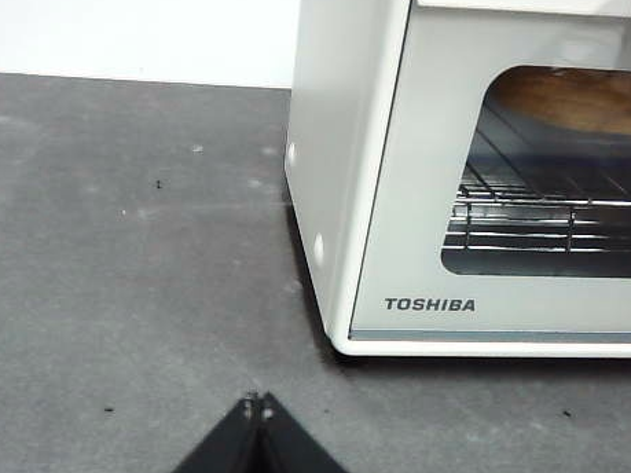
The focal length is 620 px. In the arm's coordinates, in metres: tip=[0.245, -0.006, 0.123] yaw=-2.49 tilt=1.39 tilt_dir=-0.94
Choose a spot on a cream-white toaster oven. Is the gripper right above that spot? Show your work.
Cream-white toaster oven: at (422, 109)
Spot straight below the gripper: below the picture
Gap right in the picture: about 0.057 m
Gap up in the picture: about 0.135 m
Picture right, in the arm's axes = (cos(yaw), sin(yaw)) = (cos(-2.49), sin(-2.49)) = (-0.795, -0.606)
Picture up, in the arm's axes = (-sin(yaw), cos(yaw)) = (0.606, -0.795)
Move = gap right * picture right + gap up * picture up = 0.057 * (-0.795, -0.606) + 0.135 * (0.606, -0.795) = (0.036, -0.142) m
New position = tip + move = (0.245, -0.006) + (0.036, -0.142) = (0.281, -0.148) m
Length of the move = sqrt(0.036^2 + (-0.142)^2) = 0.146 m
Lined up (within 0.02 m)? 0.146 >= 0.02, so no
